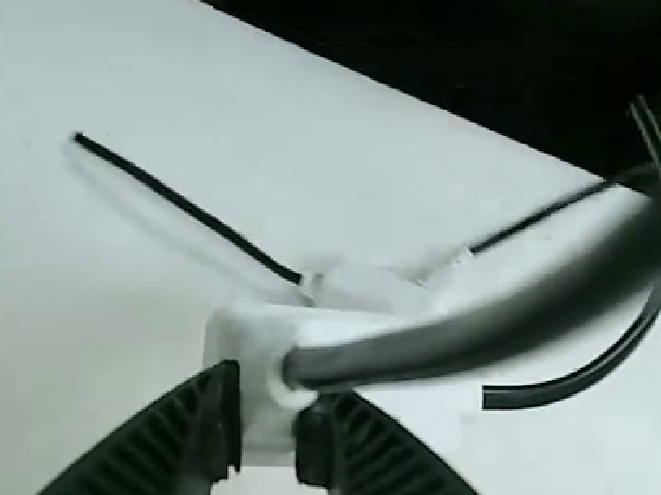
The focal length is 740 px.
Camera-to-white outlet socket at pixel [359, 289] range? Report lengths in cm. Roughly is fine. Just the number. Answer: 30
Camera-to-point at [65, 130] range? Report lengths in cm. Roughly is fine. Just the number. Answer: 35
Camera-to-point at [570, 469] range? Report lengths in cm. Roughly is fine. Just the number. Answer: 29
